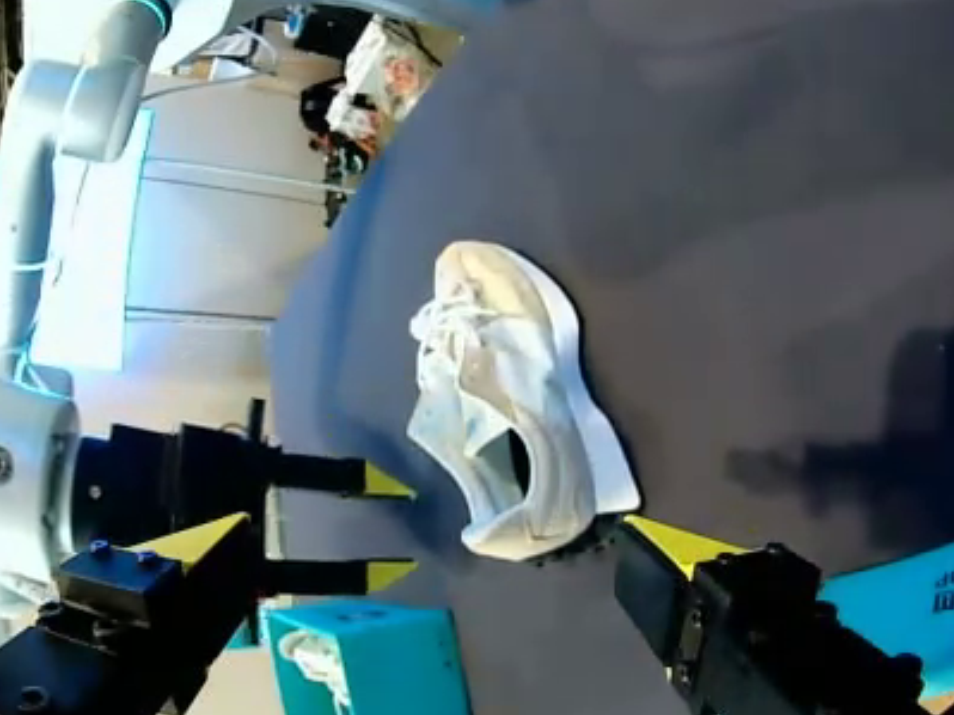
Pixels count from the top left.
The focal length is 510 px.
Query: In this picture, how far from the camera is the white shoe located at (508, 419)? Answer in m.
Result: 0.323
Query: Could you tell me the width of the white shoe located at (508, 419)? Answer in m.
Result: 0.137
